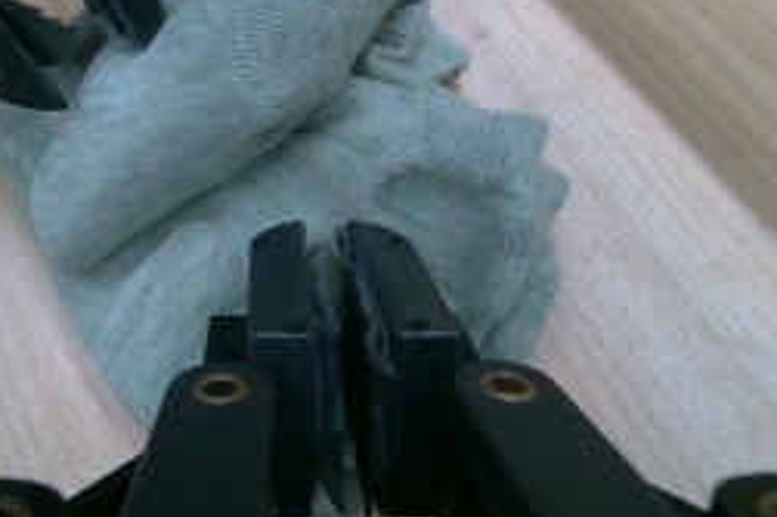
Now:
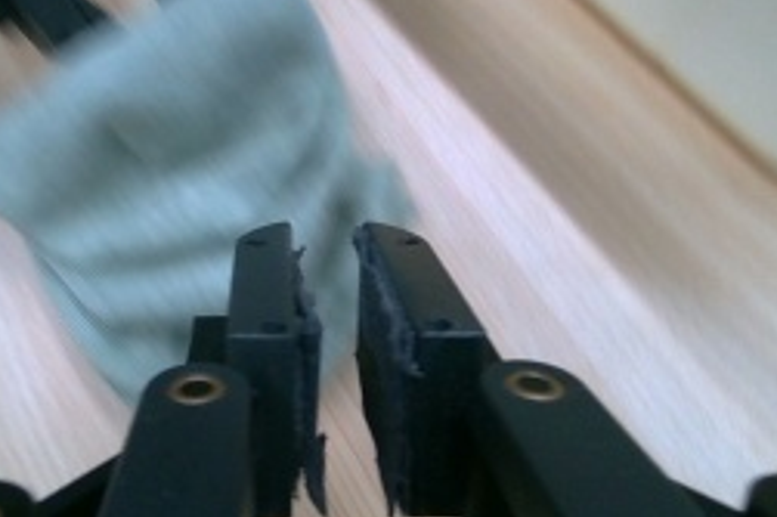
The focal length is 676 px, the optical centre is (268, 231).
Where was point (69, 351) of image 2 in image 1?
[70, 372]
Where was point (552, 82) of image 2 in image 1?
[710, 12]
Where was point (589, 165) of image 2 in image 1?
[765, 128]
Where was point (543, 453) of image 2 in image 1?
on the gripper
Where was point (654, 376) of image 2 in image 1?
out of view
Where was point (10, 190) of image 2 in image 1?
moved
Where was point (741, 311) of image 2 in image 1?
out of view
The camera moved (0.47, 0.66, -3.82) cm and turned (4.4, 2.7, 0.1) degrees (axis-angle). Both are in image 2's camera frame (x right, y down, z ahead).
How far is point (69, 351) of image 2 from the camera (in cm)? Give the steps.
In image 1: (70, 372)
Lens distortion: small
Corrected for the turn = (70, 372) rotated by (-4.4, -2.7, -0.1) degrees = (31, 430)
Parallax in y = 430 - 351 = 79 px
Pixels from centre = 430 - 231 = 199 px
Depth = (focal length · move down - pixels from centre · move ahead) / parallax = (676 · 0.66 - 199 · (-3.82)) / 79 = (446.16 - (-760.18)) / 79 = 1206.34 / 79 = 15.3 cm
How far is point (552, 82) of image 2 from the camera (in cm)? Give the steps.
In image 1: (710, 12)
Lens distortion: small
Corrected for the turn = (710, 12) rotated by (-4.4, -2.7, -0.1) degrees = (657, 73)
Parallax in x = 657 - 552 = 105 px
Pixels from centre = 657 - 268 = 389 px
Depth = (focal length · move right - pixels from centre · move ahead) / parallax = (676 · 0.47 - 389 · (-3.82)) / 105 = (317.72 - (-1485.98)) / 105 = 1803.7 / 105 = 17.2 cm
